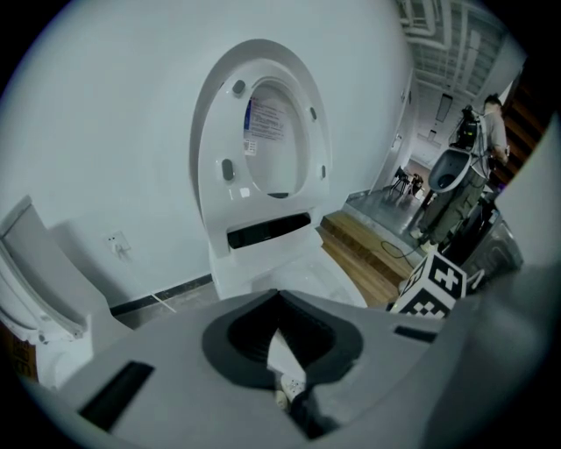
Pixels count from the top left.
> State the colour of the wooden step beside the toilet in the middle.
Light brown
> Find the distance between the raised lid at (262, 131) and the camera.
About 30.8 centimeters from the camera.
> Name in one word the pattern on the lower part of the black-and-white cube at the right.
Checkered
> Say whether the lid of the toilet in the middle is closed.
No, it's raised.
